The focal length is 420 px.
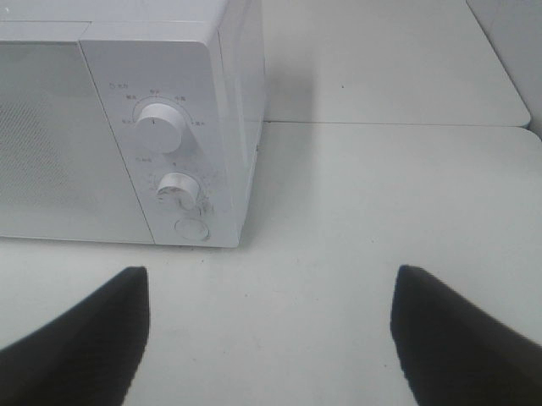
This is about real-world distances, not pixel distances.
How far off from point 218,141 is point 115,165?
0.336 feet

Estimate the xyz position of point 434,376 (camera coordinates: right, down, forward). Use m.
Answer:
(0.037, 0.043, 0.097)

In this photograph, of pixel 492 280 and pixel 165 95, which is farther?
pixel 492 280

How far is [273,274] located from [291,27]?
0.577m

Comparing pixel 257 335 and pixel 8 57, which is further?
pixel 257 335

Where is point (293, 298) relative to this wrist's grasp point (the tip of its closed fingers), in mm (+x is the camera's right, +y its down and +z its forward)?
(22, 82, 309)

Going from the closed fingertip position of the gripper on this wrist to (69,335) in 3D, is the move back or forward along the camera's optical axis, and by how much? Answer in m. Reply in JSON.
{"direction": "back", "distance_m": 0.040}

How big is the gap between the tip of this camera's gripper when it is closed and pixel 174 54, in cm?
22.6

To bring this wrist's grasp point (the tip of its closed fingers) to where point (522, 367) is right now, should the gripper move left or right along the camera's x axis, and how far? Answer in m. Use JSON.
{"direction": "right", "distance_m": 0.041}

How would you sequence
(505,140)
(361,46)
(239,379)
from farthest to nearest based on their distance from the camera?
(361,46) > (505,140) > (239,379)

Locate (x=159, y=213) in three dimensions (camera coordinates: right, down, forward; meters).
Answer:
(-0.112, 0.027, 0.424)

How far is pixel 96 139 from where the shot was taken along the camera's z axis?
1.184ft

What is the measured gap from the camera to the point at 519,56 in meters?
0.668

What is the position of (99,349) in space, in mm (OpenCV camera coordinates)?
(-35, 34, 88)

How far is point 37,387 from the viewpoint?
6.4 centimetres

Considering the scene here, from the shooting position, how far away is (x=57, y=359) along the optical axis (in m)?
0.072

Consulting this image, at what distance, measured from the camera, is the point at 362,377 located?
37.2 cm

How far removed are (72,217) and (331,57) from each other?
52.3 centimetres

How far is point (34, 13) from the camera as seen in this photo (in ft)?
1.077

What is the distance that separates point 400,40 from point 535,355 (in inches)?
31.73

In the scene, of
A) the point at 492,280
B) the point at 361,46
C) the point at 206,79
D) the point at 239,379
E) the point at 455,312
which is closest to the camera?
the point at 455,312

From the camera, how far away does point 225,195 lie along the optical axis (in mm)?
395

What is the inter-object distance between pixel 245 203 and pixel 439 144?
11.65 inches

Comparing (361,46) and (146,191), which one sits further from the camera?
(361,46)

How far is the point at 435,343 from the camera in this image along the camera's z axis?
9.5 cm

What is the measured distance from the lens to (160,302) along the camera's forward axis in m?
0.434

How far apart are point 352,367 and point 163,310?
0.623ft
